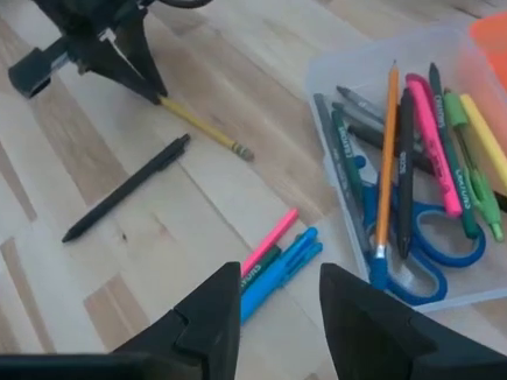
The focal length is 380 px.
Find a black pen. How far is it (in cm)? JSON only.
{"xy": [171, 152], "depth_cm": 34.6}
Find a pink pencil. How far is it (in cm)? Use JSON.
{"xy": [286, 222], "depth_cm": 29.5}
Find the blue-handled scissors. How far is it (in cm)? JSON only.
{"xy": [428, 257], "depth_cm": 25.7}
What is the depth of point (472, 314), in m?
0.25
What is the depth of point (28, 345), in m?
0.30
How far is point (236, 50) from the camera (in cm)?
39.1
